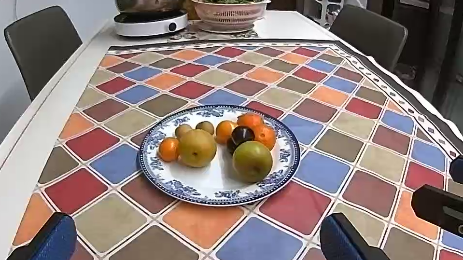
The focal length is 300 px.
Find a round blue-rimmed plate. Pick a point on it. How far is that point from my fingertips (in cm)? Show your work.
Where the fingertips would meet: at (197, 208), depth ≈ 13.1 cm
Round blue-rimmed plate: at (213, 185), depth ≈ 35.7 cm
Forward = object depth - fingertip depth = 35.7 - 13.1 = 22.6 cm
Right of the fingertips ≈ 1.9 cm
Down from the fingertips ≈ 3.1 cm
Straight-line distance = sqrt(forward^2 + right^2 + down^2) = sqrt(22.6^2 + 1.9^2 + 3.1^2) = 22.9 cm
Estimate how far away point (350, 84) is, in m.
0.597
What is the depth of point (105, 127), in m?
0.486
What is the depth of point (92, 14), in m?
1.948
